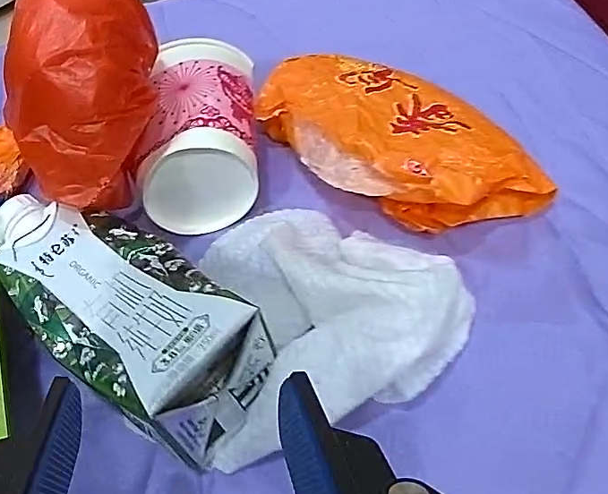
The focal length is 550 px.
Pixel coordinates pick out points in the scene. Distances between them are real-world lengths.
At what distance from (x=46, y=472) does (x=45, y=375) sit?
0.463ft

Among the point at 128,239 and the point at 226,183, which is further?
the point at 226,183

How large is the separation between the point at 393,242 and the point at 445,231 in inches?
0.92

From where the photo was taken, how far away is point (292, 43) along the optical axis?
0.344 m

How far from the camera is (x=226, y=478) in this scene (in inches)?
6.88

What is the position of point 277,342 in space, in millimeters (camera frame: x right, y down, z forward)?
(-9, 34, 198)

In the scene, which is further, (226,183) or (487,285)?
(226,183)

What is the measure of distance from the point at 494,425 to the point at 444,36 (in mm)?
246

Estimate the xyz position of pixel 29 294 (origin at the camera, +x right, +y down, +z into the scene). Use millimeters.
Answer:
(-101, 18, 188)

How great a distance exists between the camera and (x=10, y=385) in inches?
8.13

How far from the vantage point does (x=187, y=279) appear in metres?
0.178

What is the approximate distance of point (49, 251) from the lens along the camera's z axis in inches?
7.86

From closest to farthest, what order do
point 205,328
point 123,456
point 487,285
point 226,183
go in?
point 205,328
point 123,456
point 487,285
point 226,183

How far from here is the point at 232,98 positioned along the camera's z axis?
24.3 centimetres

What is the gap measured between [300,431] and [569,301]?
0.479 feet

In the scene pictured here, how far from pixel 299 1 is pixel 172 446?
1.083 ft

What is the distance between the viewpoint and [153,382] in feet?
0.497

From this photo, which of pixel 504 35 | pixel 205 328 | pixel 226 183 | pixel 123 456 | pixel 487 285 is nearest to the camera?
pixel 205 328

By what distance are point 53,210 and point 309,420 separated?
15.7cm

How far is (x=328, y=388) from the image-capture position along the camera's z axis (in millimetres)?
170

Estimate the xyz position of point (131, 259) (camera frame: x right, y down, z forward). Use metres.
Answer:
(-0.064, 0.004, 0.199)

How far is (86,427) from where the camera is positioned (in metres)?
0.191
